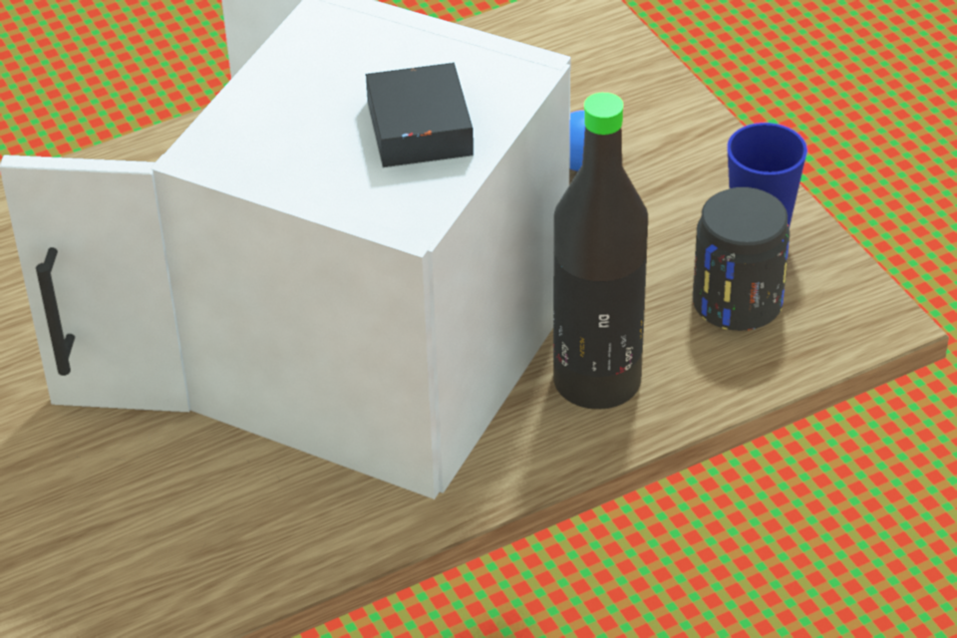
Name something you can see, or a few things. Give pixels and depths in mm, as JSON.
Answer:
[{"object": "jar", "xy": [741, 259], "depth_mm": 1945}]

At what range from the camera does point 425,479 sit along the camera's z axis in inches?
73.47

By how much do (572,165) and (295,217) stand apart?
0.478m

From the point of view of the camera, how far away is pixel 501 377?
192.9cm

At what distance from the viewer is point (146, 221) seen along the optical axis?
1.798m

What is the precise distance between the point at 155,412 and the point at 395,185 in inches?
13.69

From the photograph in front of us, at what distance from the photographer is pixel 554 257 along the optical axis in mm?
1863

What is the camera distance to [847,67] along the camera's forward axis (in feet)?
11.750

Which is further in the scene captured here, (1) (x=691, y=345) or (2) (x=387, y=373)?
(1) (x=691, y=345)

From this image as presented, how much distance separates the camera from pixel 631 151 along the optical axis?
85.99 inches

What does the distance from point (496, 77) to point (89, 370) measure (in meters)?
0.424

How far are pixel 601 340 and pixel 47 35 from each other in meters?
2.017

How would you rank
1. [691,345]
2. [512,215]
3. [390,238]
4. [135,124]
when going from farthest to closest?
[135,124] → [691,345] → [512,215] → [390,238]

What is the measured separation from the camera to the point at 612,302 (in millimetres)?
1858

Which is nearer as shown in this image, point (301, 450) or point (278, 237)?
point (278, 237)

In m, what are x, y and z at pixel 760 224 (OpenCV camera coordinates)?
(0.239, -0.080, 1.949)

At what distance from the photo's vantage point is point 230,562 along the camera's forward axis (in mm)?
1834

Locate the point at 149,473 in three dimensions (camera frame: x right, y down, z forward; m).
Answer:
(-0.273, 0.128, 1.904)
